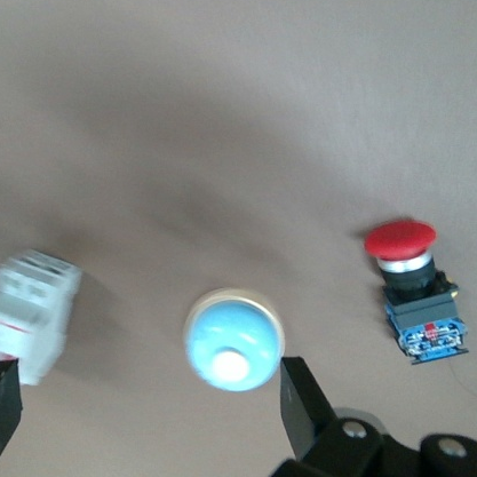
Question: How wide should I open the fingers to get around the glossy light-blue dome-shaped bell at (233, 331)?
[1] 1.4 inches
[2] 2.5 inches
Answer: [2] 2.5 inches

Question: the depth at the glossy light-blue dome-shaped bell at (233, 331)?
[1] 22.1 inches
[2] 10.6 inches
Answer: [2] 10.6 inches

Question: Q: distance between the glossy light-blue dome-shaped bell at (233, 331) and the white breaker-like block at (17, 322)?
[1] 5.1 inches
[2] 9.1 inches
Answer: [1] 5.1 inches

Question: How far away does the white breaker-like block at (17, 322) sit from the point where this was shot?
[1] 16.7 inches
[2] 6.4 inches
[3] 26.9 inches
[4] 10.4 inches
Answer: [4] 10.4 inches

